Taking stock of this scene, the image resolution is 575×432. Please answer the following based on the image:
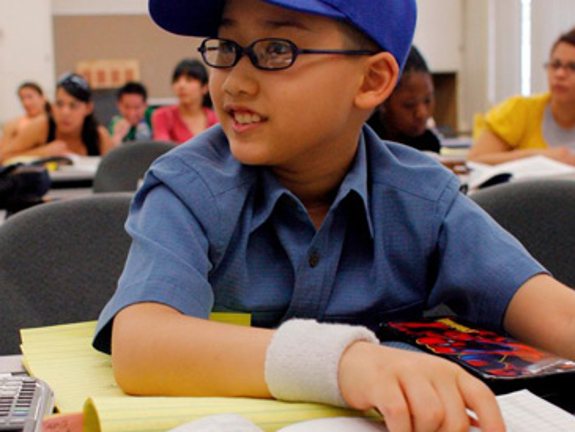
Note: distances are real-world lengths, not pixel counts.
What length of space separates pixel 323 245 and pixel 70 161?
3371 mm

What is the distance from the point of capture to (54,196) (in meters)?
3.18

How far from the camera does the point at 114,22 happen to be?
334 inches

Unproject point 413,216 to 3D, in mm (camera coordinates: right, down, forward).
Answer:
(151, 1, 1007)

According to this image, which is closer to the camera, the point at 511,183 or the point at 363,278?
the point at 363,278

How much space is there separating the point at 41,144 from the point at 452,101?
5354mm

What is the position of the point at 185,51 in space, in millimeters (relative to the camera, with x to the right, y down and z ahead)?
(-1014, -1631, 8596)

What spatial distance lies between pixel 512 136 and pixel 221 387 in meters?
3.07

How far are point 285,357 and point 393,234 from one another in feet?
1.19

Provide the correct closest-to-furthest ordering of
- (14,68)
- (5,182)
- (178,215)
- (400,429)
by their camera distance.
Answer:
(400,429) → (178,215) → (5,182) → (14,68)

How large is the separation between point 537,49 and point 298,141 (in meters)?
7.66

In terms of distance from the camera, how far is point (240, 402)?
678 millimetres

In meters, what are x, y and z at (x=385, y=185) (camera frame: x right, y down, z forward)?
(0.12, -0.04, 1.02)

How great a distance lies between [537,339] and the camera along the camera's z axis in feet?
2.92

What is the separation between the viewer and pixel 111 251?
134 cm

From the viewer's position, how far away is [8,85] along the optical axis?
26.3ft

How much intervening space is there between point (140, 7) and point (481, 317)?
7934 millimetres

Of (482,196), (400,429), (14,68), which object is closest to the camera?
(400,429)

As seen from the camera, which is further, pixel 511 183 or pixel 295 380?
pixel 511 183

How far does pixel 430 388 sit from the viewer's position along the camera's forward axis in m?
0.59

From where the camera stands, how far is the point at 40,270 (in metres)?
1.27

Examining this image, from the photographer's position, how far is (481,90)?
8905mm

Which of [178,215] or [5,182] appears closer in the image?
[178,215]
